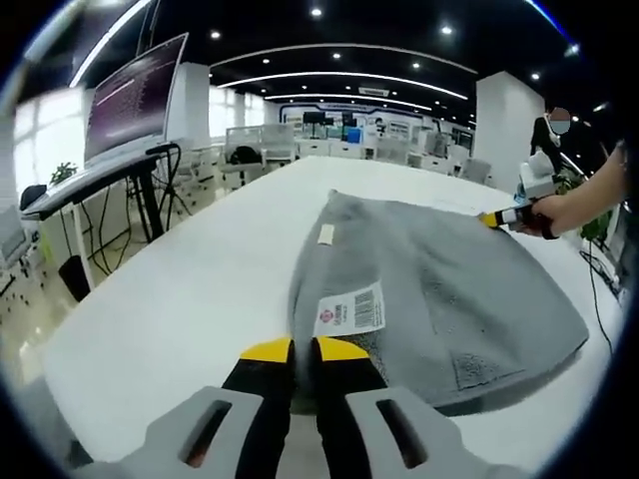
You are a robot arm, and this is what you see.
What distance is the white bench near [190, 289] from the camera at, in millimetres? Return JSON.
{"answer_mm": 163}
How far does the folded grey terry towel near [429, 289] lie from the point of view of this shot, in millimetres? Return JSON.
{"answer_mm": 160}
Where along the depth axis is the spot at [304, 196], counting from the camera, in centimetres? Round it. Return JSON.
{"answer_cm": 40}
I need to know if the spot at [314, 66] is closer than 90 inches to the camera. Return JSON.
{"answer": false}
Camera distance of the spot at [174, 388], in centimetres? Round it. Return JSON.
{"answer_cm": 8}
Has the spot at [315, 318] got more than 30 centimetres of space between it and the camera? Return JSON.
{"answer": false}
